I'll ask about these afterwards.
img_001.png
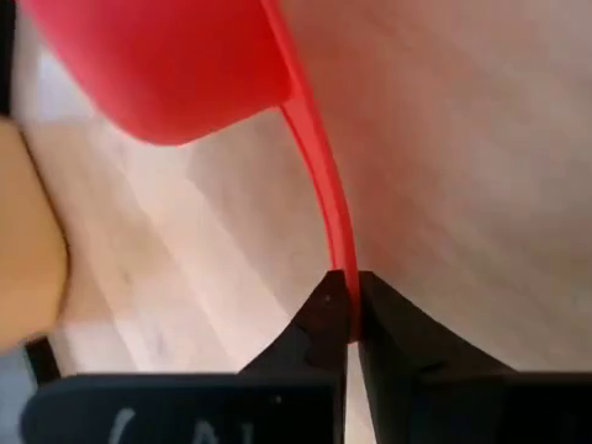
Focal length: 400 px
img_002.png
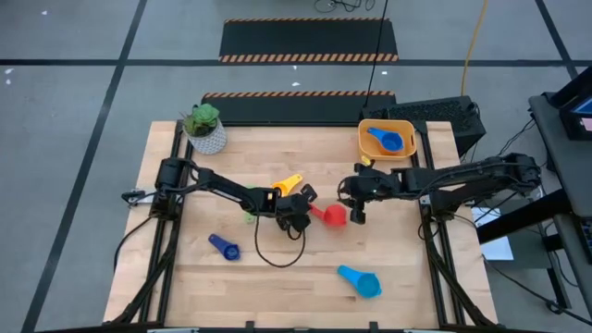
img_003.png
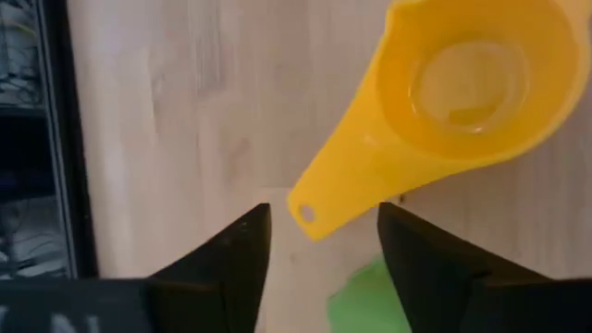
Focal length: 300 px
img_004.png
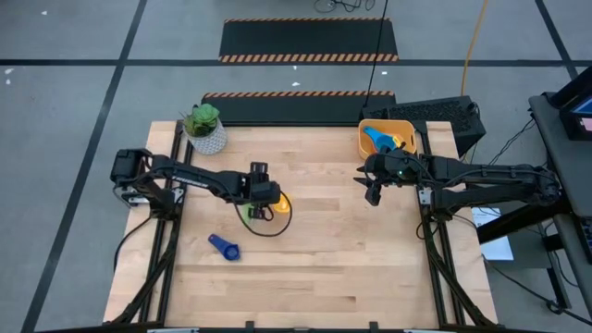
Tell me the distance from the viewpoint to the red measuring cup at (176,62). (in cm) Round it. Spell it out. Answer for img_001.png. Nine centimetres
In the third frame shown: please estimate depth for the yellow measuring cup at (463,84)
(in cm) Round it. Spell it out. Twelve centimetres
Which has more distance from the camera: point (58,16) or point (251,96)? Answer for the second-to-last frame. Point (58,16)
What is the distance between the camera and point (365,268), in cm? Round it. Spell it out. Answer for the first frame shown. Twelve centimetres
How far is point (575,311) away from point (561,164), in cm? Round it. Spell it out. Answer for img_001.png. Three centimetres
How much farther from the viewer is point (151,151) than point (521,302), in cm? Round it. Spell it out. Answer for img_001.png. Twelve centimetres
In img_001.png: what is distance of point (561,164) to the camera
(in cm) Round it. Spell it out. Eight centimetres
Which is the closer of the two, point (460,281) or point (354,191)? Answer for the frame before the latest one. Point (460,281)
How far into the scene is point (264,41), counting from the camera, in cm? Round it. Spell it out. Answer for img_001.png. Nine centimetres
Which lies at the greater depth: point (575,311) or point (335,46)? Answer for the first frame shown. Point (335,46)
